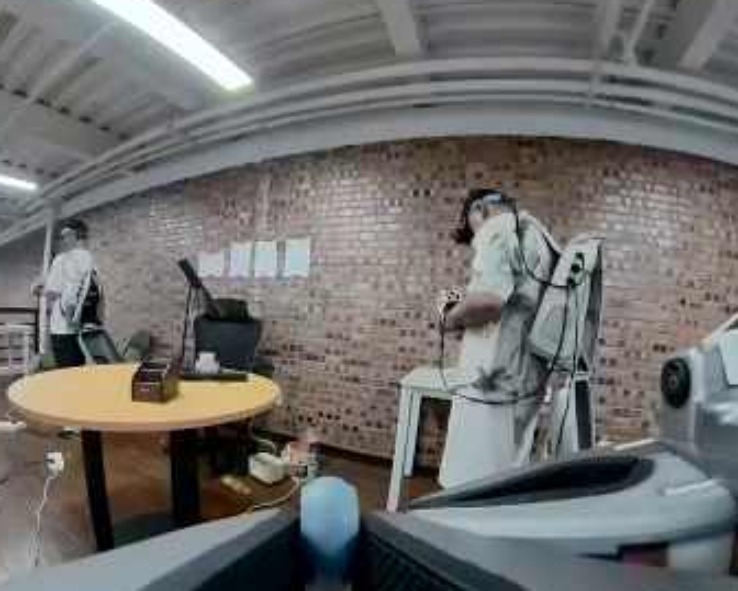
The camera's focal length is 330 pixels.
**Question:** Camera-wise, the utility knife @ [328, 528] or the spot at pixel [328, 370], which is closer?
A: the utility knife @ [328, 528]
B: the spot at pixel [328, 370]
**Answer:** A: the utility knife @ [328, 528]

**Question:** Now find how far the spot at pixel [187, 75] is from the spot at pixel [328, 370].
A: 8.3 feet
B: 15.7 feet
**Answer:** A: 8.3 feet

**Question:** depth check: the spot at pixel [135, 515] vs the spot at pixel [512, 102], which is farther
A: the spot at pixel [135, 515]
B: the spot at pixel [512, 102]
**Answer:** B: the spot at pixel [512, 102]

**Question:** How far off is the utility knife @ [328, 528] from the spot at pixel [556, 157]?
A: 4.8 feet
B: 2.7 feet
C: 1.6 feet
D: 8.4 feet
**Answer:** D: 8.4 feet

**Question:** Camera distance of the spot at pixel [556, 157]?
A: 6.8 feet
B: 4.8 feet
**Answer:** A: 6.8 feet

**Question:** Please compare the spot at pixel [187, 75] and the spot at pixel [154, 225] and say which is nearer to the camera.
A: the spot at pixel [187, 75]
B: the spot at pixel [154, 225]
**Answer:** A: the spot at pixel [187, 75]

